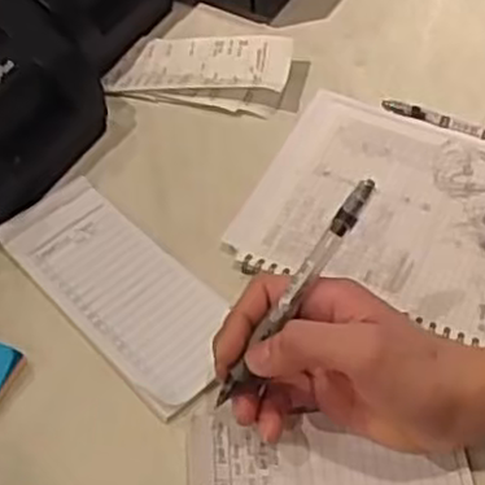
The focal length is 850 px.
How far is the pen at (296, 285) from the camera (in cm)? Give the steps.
Opposite edges: (369, 178), (223, 402)
True size parallel to the image plane ≈ 13.4 cm
Size in the image = √((369 - 223)² + (402 - 178)²) = 267 px
Distance from the camera = focal length · true size / size in the image = 850 · 13.4 / 267 = 42.7 cm
